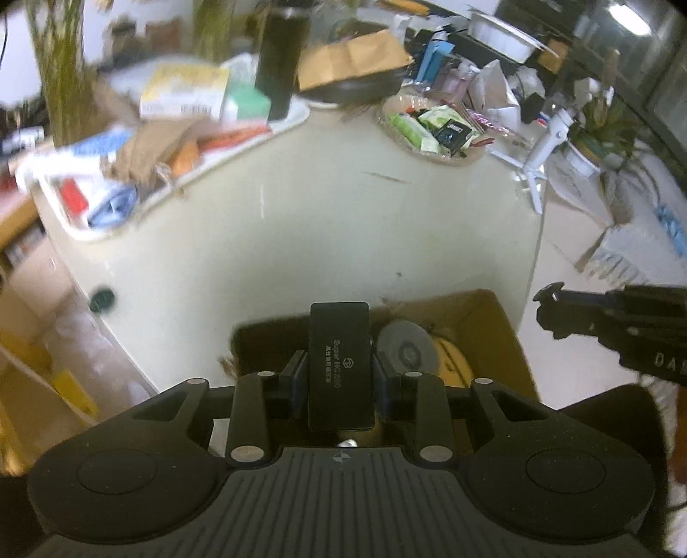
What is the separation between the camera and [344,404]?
0.137 m

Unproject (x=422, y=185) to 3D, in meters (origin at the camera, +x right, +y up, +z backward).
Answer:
(0.127, 0.156, -0.467)

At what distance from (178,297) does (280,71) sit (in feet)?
1.180

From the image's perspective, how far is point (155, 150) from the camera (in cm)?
27.3

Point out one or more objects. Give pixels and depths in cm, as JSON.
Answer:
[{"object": "flat black box", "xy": [340, 365], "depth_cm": 14.7}]

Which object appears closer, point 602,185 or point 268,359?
point 268,359

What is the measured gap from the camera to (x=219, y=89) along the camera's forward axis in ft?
1.092

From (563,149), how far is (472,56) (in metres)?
1.055

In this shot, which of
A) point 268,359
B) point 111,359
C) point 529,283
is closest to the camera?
point 268,359

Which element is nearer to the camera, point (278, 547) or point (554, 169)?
point (278, 547)

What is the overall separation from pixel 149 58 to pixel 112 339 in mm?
657

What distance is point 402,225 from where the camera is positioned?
406 mm

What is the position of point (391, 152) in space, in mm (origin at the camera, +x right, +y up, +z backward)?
(85, 223, -497)

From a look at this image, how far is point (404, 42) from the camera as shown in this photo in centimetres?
62.2

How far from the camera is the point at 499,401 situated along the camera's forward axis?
0.083 metres

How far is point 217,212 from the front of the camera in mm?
346

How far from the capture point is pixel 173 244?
0.309 metres

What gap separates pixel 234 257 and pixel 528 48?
0.988 metres
